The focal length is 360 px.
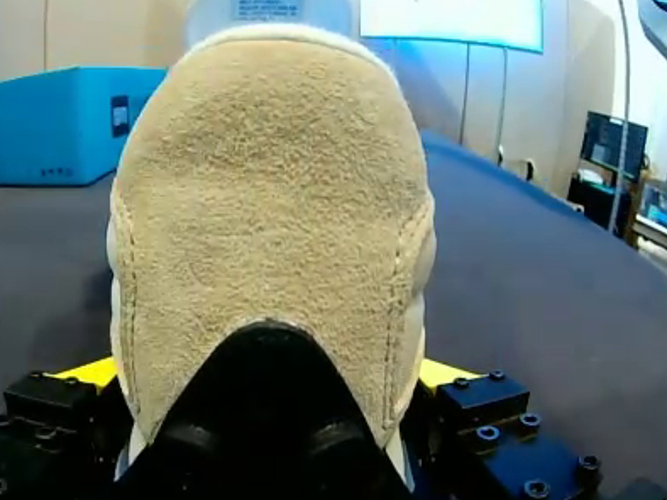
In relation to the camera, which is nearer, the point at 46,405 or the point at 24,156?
the point at 46,405

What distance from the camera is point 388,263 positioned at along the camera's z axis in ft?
0.234

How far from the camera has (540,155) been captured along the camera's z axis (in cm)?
209.1

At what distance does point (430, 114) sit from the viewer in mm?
2090

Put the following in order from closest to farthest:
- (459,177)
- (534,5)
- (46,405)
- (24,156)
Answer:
(46,405) < (24,156) < (459,177) < (534,5)

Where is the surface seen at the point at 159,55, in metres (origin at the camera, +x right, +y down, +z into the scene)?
(-1.236, -1.440, 2.131)

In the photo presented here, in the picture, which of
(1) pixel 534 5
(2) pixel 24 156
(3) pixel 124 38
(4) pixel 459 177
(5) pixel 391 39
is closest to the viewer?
(2) pixel 24 156

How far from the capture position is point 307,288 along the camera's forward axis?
6.6 centimetres

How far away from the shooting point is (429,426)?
8.6 centimetres

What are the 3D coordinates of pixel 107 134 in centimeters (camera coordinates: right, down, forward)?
(-27.8, -14.2, 36.5)

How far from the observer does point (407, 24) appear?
1632 millimetres

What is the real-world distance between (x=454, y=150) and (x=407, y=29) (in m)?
1.320

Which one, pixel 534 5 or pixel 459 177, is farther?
pixel 534 5

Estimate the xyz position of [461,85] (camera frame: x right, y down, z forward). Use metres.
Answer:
(0.840, -0.990, 1.981)

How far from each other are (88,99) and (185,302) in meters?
0.388

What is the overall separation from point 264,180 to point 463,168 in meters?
0.581

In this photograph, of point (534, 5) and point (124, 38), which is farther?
point (124, 38)

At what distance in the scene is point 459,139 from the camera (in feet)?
6.928

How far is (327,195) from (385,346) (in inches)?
1.32

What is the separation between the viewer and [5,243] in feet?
0.646

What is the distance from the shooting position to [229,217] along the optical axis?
6.2cm

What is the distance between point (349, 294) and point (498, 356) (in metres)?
0.137

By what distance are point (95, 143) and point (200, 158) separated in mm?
390
